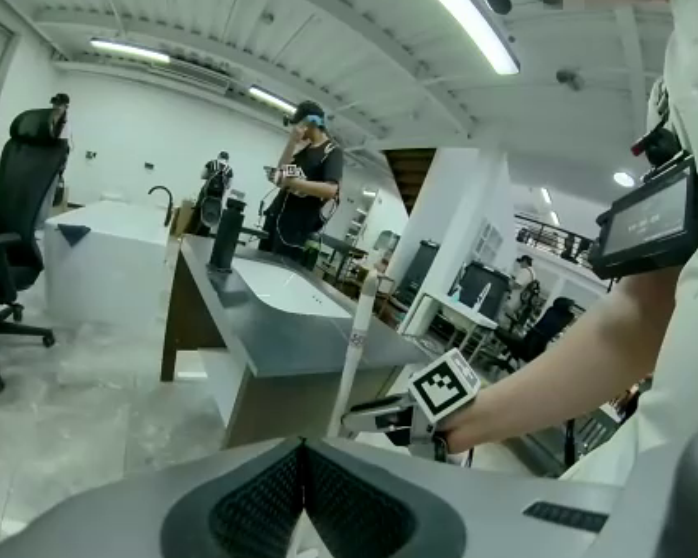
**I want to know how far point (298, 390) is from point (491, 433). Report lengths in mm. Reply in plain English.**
Point (298, 390) and point (491, 433) sit about 317 millimetres from each other.

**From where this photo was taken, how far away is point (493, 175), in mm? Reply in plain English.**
Point (493, 175) lies at roughly 2744 millimetres from the camera.

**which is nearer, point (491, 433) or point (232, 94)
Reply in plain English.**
Between point (232, 94) and point (491, 433), the nearer to the camera turns out to be point (491, 433).

